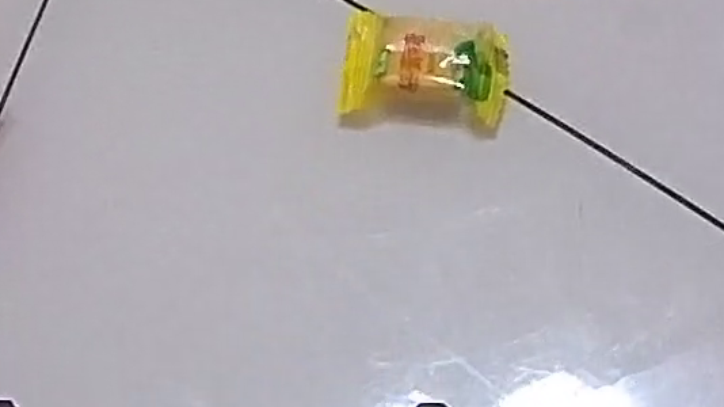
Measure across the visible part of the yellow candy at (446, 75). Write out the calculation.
Real size ≈ 4.6 cm
Opposite edges: (342, 64), (510, 82)
Apparent size = √((510 - 342)² + (82 - 64)²) = 169 px
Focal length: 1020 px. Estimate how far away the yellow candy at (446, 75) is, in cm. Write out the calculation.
Depth = focal length · real size / apparent size = 1020 · 4.6 / 169 = 27.8 cm
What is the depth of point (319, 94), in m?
0.282
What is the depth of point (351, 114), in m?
0.276
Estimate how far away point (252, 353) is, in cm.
24.7
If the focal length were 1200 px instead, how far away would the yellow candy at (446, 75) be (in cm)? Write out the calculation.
Depth = focal length · real size / apparent size = 1200 · 4.6 / 169 = 32.7 cm
